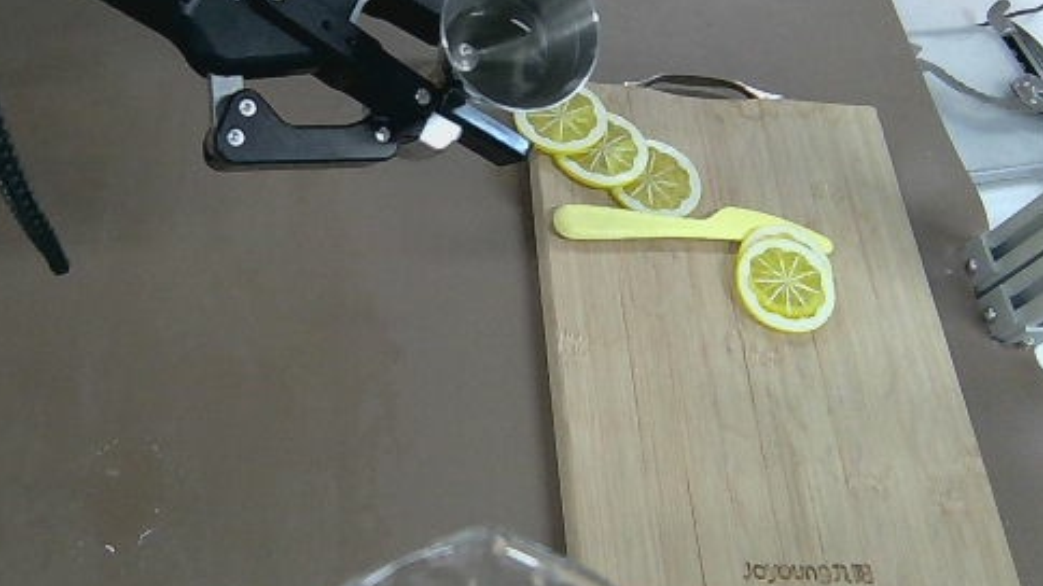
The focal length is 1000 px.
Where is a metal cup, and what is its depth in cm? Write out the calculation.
Location: (520, 22)
Endpoints: (440, 28), (598, 28)
Apparent size = 598 - 440 = 158 px
True size ≈ 5.1 cm
Depth = focal length × true size / apparent size = 1000 × 5.1 / 158 = 32.3 cm
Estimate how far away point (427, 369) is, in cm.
54.3
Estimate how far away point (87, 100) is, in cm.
59.5
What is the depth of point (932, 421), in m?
0.554
